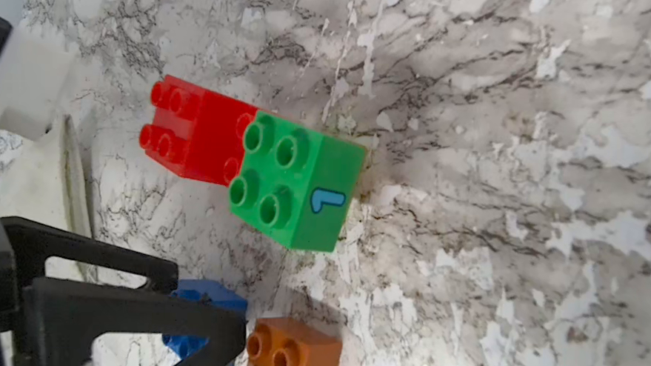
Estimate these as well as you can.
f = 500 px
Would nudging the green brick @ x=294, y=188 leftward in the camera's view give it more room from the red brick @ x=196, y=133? No.
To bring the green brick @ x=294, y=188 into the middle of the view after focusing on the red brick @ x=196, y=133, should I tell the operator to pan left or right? Right.
